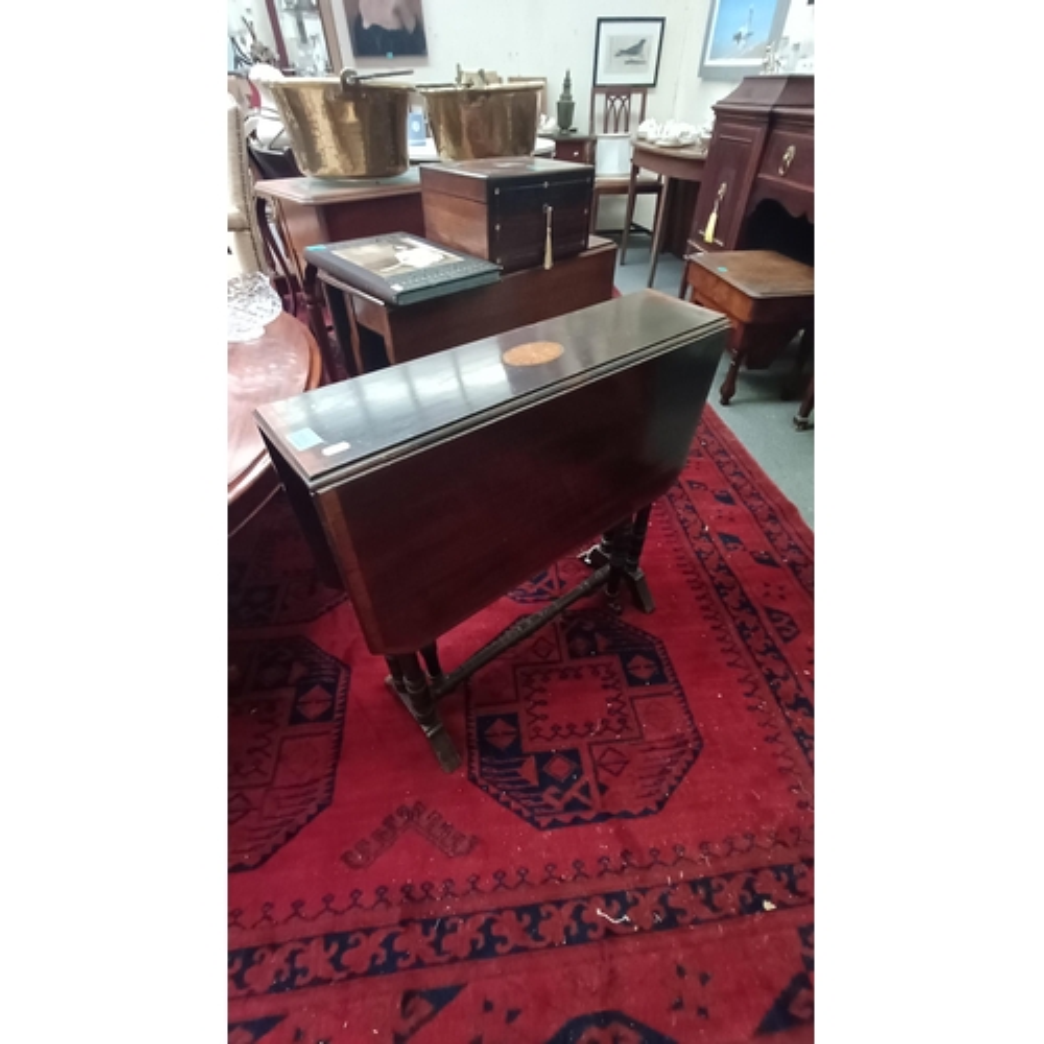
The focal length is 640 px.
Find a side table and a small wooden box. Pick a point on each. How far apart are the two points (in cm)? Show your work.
Side table: pixel (464, 310), depth ≈ 137.6 cm
Small wooden box: pixel (508, 207), depth ≈ 133.7 cm
Offset across the image ≈ 22.2 cm
Depth offset = 137.6 − 133.7 = 3.9 cm
Total distance = √(offset across the image² + depth offset²) = √(22.2² + 3.9²) = 22.5 cm
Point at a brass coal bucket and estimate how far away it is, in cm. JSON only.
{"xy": [345, 124], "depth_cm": 144.8}
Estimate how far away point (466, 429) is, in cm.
82.8
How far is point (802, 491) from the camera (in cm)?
171.2
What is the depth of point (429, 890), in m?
0.999
